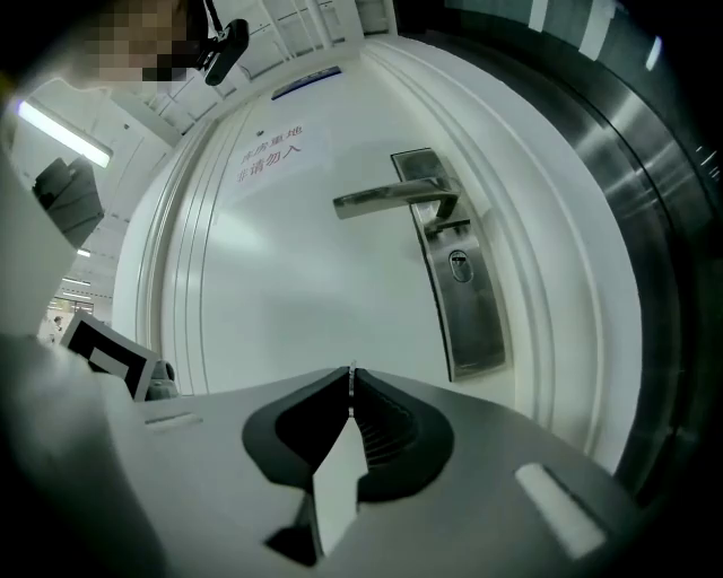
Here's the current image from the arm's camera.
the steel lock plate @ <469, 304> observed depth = 17.6 centimetres
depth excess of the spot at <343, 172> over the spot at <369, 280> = 3.8 centimetres
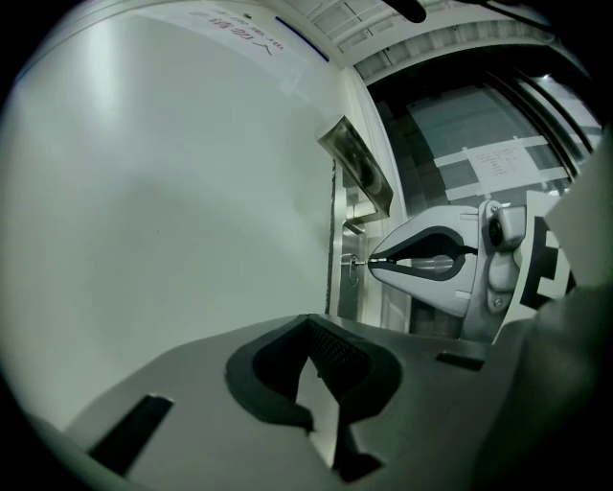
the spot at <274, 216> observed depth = 11.6 centimetres
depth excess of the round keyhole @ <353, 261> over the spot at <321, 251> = 2.5 centimetres
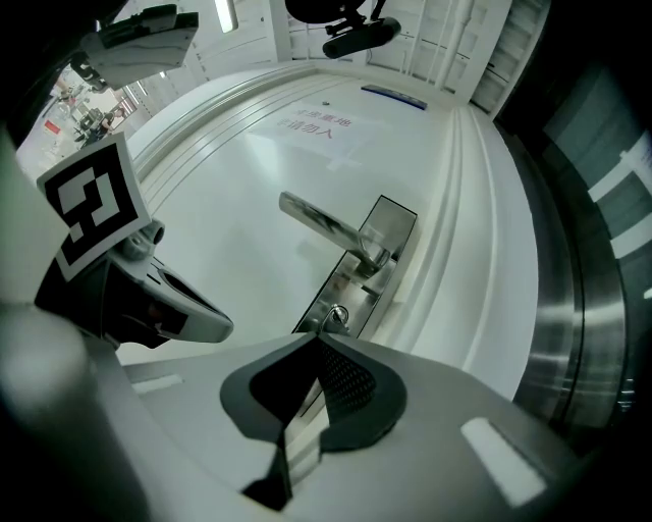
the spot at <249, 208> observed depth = 23.7 centimetres
